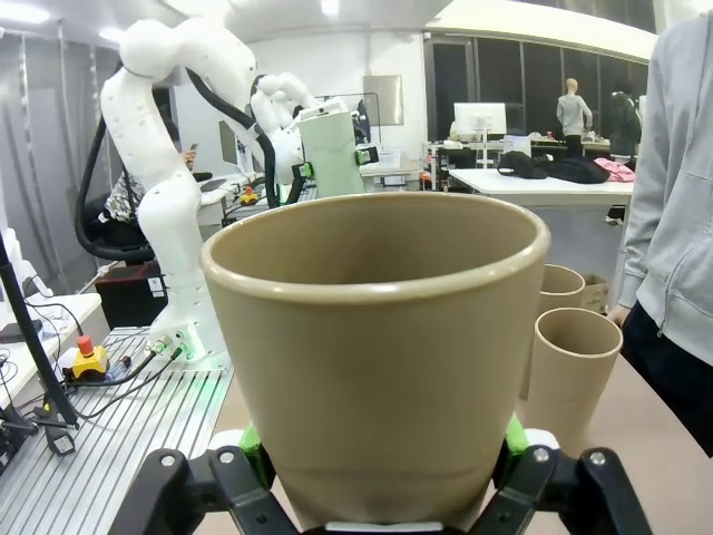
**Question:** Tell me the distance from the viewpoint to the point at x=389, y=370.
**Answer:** 65 millimeters.

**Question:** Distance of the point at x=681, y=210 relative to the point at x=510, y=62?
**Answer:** 5767 millimeters.

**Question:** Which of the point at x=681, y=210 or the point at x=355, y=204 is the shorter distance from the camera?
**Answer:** The point at x=355, y=204.

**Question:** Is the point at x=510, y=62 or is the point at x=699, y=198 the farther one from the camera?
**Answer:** The point at x=510, y=62.

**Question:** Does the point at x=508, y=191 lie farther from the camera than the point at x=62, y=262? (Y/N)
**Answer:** N.

